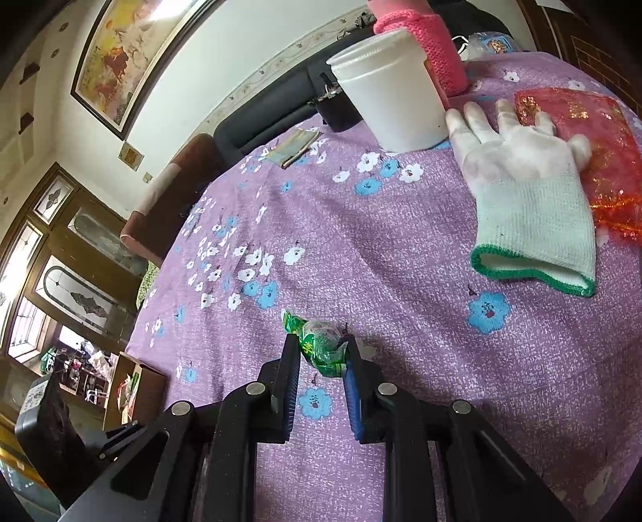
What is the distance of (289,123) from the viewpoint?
1149mm

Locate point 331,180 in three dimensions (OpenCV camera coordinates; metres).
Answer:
(0.014, -0.099, 0.240)

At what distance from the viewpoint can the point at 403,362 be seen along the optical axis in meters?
0.114

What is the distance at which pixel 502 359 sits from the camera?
0.083m

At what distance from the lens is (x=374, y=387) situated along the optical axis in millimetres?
74

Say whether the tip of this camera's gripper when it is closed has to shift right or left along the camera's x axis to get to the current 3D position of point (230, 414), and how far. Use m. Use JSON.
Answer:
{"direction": "left", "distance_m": 0.026}

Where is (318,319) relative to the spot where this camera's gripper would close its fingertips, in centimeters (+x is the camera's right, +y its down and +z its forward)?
(0.0, -0.9, 3.0)

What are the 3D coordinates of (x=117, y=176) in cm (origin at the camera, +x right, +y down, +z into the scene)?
(-230.3, -115.9, 196.7)

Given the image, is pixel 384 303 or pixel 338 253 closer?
pixel 384 303

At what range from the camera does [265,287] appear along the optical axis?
0.686ft

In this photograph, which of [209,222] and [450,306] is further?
[209,222]

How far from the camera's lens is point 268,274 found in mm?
216

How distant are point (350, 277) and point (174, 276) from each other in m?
0.386

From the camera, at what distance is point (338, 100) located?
10.57 inches

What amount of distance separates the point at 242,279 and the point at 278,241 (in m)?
0.052

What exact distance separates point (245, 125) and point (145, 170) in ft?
4.876

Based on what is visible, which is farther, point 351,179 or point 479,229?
point 351,179

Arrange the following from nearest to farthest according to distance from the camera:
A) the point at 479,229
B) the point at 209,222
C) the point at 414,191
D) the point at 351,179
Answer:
the point at 479,229
the point at 414,191
the point at 351,179
the point at 209,222

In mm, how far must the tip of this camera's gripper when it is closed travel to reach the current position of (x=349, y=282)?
48

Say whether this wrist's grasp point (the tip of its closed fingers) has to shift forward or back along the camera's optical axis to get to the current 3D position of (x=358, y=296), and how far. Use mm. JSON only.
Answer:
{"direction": "forward", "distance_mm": 21}

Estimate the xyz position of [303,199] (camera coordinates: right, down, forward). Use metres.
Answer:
(-0.015, -0.081, 0.250)

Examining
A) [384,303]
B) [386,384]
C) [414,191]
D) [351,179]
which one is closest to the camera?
[386,384]

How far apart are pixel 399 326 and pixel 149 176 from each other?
278.5cm

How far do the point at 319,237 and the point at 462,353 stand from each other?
13.9 cm

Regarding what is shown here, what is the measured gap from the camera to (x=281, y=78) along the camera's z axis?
1015 mm

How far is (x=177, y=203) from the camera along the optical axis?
1295mm

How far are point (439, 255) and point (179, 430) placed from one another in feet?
0.473
